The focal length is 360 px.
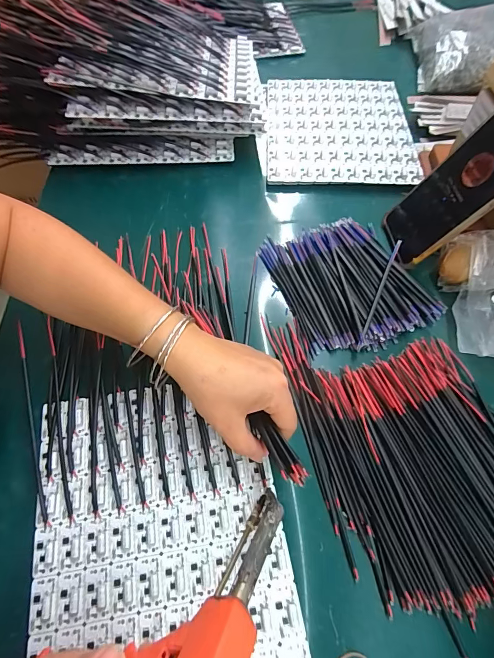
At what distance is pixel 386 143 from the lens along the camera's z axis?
50.8cm

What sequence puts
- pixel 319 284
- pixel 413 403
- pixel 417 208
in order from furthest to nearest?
pixel 417 208
pixel 319 284
pixel 413 403

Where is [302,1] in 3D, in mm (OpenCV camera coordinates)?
(107, -655, 753)

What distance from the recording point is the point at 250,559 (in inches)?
9.08

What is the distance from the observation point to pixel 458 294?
0.39 metres

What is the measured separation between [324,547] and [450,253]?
314mm

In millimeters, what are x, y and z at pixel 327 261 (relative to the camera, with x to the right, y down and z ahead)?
(88, -73, 411)

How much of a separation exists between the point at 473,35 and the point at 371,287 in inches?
18.31

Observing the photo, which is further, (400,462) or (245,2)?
(245,2)

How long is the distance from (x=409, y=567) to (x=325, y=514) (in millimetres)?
69

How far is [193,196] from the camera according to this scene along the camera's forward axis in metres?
0.46

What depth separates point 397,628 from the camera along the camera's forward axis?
0.27 m

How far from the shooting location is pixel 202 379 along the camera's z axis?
26.0 centimetres

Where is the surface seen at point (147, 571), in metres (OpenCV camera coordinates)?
(-0.079, 0.190, 0.275)

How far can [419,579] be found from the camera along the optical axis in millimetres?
277

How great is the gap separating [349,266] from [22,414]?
362mm

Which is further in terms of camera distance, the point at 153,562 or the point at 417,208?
the point at 417,208

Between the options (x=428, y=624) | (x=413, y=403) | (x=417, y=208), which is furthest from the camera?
(x=417, y=208)

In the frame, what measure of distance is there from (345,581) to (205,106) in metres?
0.52

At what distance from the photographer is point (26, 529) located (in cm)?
28.4

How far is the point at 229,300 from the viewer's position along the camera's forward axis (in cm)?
39.3

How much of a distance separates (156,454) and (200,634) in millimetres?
150

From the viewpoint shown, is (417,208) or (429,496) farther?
(417,208)
